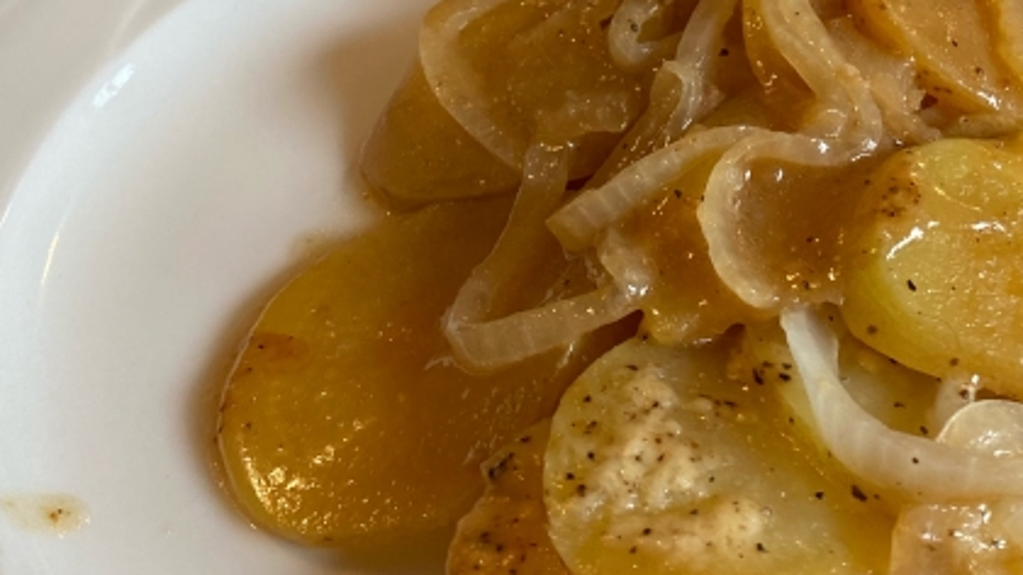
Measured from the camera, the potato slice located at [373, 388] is 12.6 in away.
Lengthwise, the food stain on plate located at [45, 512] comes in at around 0.5 in.
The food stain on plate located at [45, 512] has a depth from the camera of 11.8 in.
